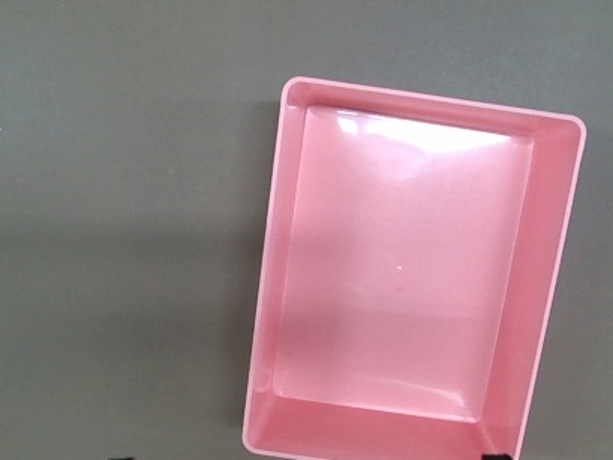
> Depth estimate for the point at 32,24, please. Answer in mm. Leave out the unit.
568
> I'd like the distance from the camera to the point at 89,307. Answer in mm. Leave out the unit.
602
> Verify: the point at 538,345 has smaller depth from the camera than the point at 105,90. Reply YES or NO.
YES
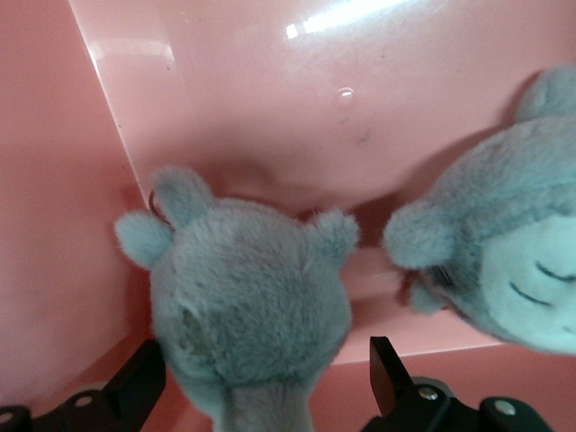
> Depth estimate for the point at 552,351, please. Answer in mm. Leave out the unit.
117
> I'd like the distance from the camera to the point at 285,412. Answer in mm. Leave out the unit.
114
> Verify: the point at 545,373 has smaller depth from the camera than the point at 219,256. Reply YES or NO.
NO
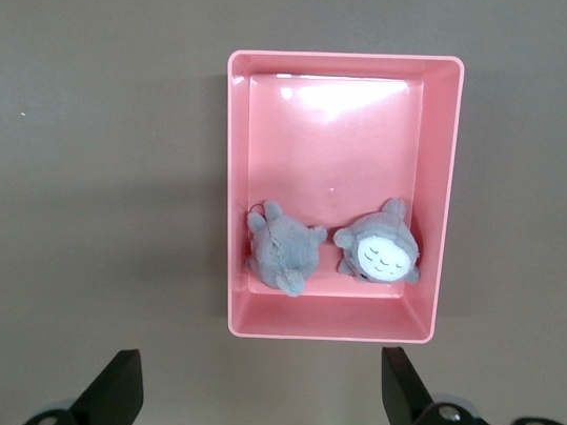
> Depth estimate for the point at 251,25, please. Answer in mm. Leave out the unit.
492
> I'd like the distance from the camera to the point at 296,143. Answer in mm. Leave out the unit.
524
